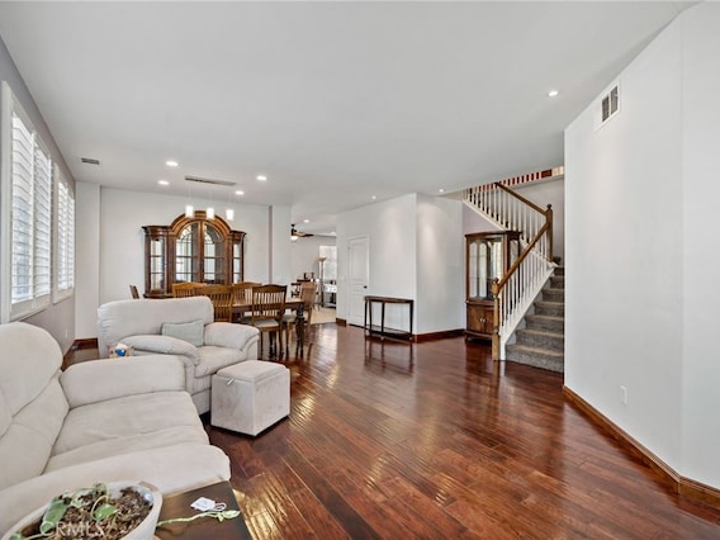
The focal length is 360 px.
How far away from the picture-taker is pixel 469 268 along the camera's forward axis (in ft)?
21.5

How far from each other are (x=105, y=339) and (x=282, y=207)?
4.76m

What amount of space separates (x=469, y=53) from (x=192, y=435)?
8.92ft

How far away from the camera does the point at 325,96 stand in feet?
9.37

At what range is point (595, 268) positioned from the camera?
3073mm

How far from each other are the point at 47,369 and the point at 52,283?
250 centimetres

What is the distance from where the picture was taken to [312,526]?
1708 mm

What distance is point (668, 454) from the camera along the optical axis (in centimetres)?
213

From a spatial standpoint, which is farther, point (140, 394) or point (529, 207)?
point (529, 207)

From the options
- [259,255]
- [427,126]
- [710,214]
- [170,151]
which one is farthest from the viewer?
[259,255]

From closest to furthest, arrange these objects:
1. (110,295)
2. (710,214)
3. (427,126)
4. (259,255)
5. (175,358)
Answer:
(710,214) < (175,358) < (427,126) < (110,295) < (259,255)

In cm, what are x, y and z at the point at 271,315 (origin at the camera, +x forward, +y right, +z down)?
(490, -121, 61)

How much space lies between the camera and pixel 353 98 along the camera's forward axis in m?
2.88

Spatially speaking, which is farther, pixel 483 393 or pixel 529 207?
pixel 529 207

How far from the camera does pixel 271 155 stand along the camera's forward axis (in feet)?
14.0

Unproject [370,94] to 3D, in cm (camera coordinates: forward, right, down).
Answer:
(282, 8, -138)

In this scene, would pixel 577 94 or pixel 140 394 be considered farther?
pixel 577 94

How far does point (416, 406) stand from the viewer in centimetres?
325

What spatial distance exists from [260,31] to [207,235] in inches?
193

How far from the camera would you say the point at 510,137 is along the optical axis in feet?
12.3

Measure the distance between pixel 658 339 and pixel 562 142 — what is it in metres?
2.45

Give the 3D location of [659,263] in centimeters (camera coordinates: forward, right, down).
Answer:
(223, 184, -4)

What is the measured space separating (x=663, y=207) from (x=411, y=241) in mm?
4305
